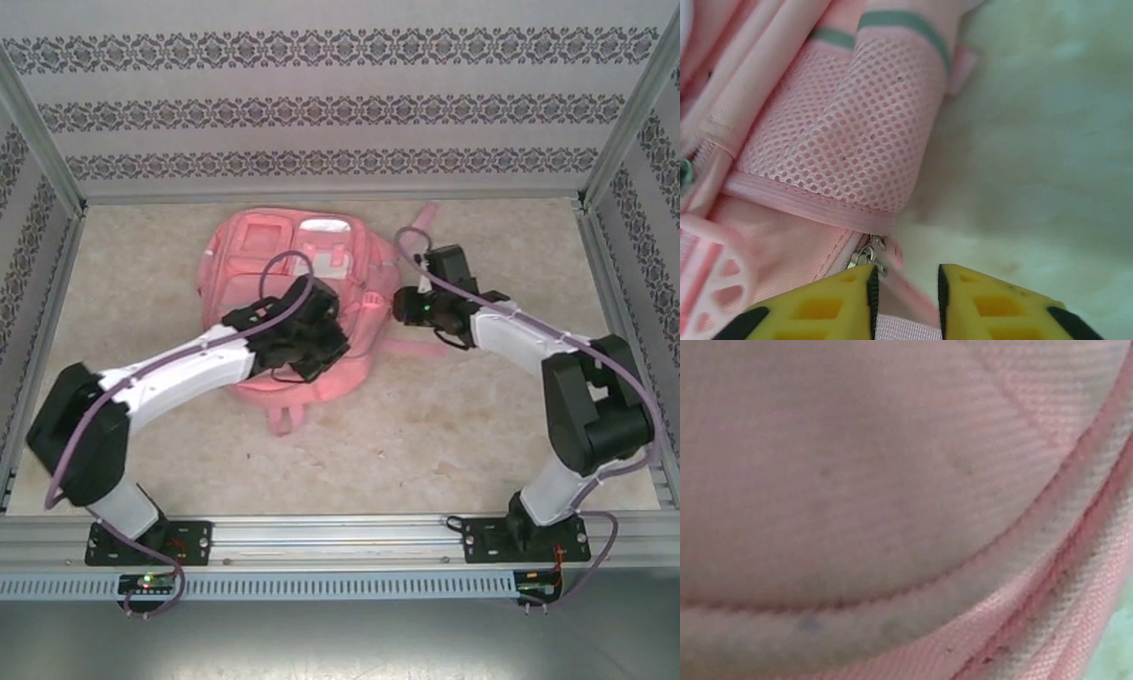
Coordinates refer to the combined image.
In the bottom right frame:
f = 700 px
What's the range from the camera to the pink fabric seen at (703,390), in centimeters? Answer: 6.2
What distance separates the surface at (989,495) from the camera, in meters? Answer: 0.082
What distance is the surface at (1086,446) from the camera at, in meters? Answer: 0.090
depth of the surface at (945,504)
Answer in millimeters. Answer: 78
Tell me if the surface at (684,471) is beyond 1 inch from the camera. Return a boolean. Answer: True
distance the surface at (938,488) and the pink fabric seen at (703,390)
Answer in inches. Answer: 1.1
